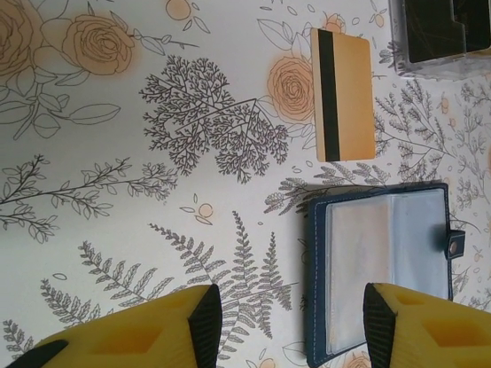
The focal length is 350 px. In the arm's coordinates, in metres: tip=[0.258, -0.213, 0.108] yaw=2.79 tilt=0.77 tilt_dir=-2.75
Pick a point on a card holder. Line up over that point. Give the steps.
Card holder: pixel (388, 234)
Where the gripper would land: (180, 249)
Offset right in the image ≈ 0.143 m
Offset up in the image ≈ -0.005 m (measured in the arm's xy plane; from this camera angle, the point appears above the landing spot)
Image right, in the arm's axes = (cos(yaw), sin(yaw)) = (cos(2.79), sin(2.79)) = (-0.939, 0.344)
Image up, in the arm's axes = (-sin(yaw), cos(yaw)) = (-0.344, -0.939)
Move = offset right × image right + offset up × image up = 0.143 × (-0.939, 0.344) + (-0.005) × (-0.344, -0.939) = (-0.133, 0.054) m
New position = tip + move = (0.258, -0.213) + (-0.133, 0.054) = (0.125, -0.159) m
Length of the move = √((-0.133)² + 0.054²) = 0.144 m
Lined up before the move (within 0.02 m)? 0.144 ≥ 0.02, so no
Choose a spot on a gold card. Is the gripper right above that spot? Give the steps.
Gold card: pixel (339, 56)
Where the gripper would land: (180, 249)
Offset right in the image ≈ 0.106 m
Offset up in the image ≈ 0.117 m
Image right, in the arm's axes = (cos(yaw), sin(yaw)) = (cos(2.79), sin(2.79)) = (-0.939, 0.344)
Image up, in the arm's axes = (-sin(yaw), cos(yaw)) = (-0.344, -0.939)
Move = offset right × image right + offset up × image up = 0.106 × (-0.939, 0.344) + 0.117 × (-0.344, -0.939) = (-0.140, -0.073) m
New position = tip + move = (0.258, -0.213) + (-0.140, -0.073) = (0.118, -0.286) m
Length of the move = √((-0.140)² + (-0.073)²) = 0.158 m
Lined up (within 0.02 m)? 0.158 ≥ 0.02, so no
